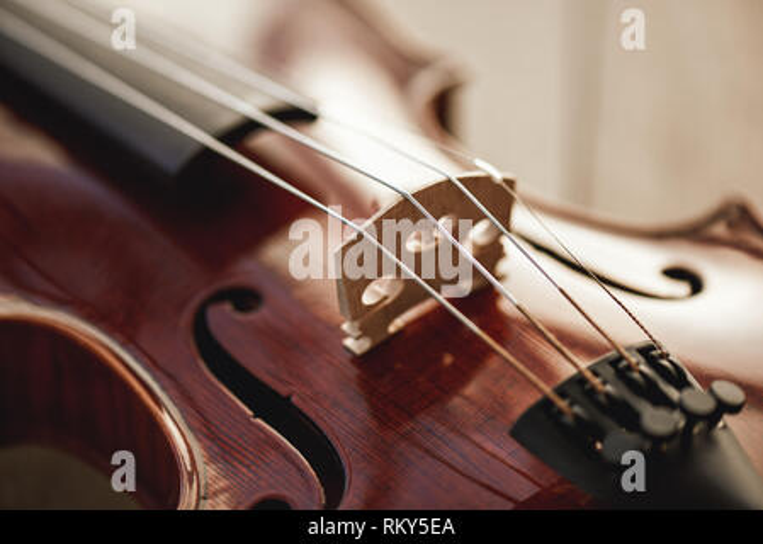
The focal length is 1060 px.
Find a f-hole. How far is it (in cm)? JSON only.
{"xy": [269, 396], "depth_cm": 20.7}
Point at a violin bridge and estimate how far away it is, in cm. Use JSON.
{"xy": [422, 254], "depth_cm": 20.5}
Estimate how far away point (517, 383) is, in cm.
19.7
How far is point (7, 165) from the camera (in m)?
0.266
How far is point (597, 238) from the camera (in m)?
0.245
